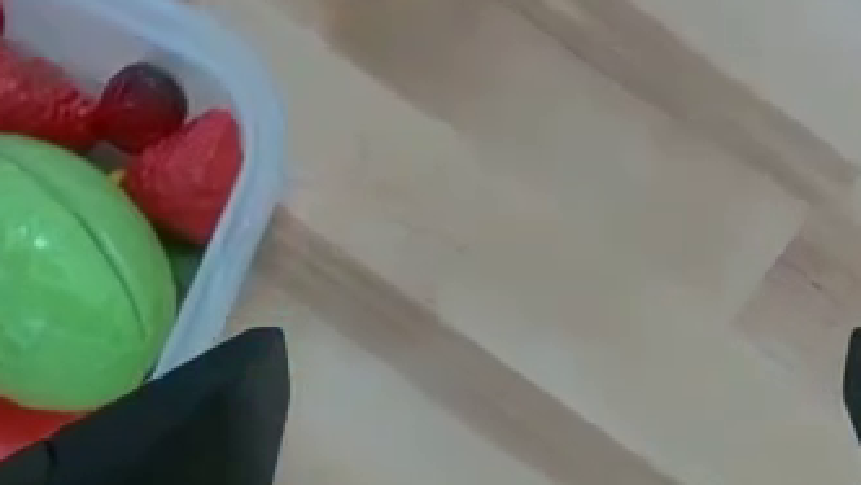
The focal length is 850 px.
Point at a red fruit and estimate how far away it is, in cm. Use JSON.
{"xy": [185, 172], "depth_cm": 20.8}
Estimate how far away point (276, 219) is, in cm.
23.2
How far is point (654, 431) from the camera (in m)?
0.236
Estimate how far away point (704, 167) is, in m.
0.233
